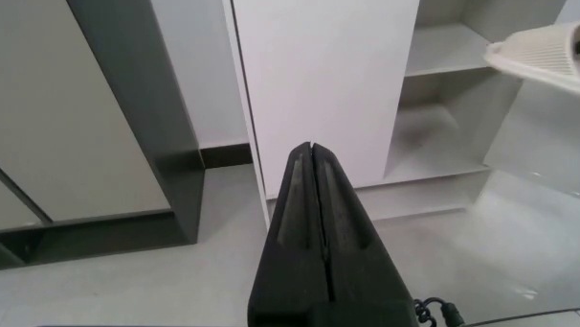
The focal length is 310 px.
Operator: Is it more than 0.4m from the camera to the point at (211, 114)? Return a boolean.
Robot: True
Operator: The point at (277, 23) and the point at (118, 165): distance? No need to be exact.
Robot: About 0.36m apart.
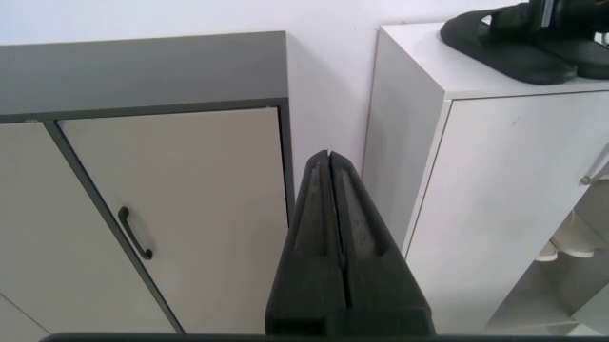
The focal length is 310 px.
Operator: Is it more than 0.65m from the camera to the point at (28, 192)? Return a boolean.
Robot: False
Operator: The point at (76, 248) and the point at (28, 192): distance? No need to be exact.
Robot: About 0.11m apart.
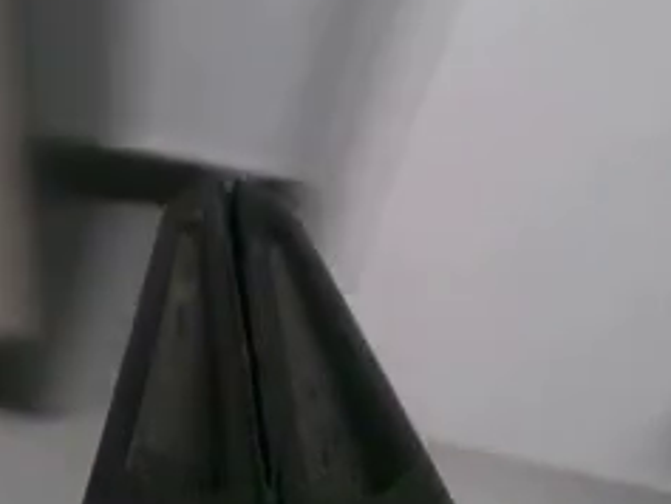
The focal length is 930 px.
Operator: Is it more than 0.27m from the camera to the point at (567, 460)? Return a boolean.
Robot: True
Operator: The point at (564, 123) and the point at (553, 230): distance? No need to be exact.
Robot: About 0.07m apart.
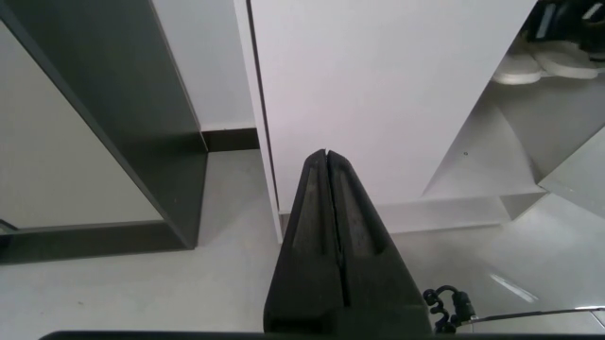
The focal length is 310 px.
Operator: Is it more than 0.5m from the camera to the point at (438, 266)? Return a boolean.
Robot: True
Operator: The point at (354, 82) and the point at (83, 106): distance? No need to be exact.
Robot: About 0.28m apart.
